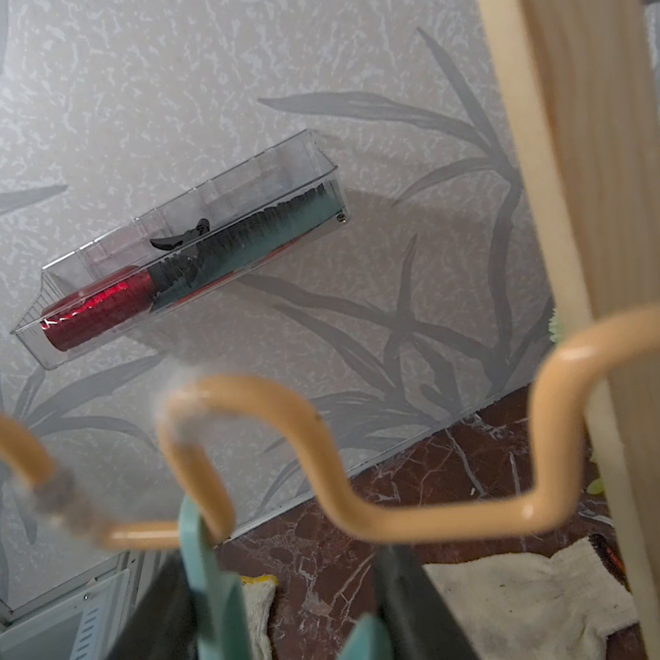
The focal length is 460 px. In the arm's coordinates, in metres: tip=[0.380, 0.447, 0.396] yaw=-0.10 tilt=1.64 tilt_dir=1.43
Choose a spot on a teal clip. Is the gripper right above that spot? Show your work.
Teal clip: pixel (205, 568)
Going straight down, the gripper lands at: (290, 541)
Gap right in the image ≈ -0.010 m
Gap up in the image ≈ -0.012 m
Image right, in the arm's axes = (cos(yaw), sin(yaw)) = (cos(-0.10), sin(-0.10)) = (0.995, -0.100)
Image up, in the arm's axes = (-sin(yaw), cos(yaw)) = (0.100, 0.995)
Move = gap right × image right + gap up × image up = -0.010 × (0.995, -0.100) + (-0.012) × (0.100, 0.995) = (-0.011, -0.011) m
Goal = tip + move = (0.380, 0.447) + (-0.011, -0.011) = (0.369, 0.436) m
Distance to move = √((-0.011)² + (-0.011)²) = 0.016 m
Lined up (within 0.02 m)? 0.016 < 0.02, so yes
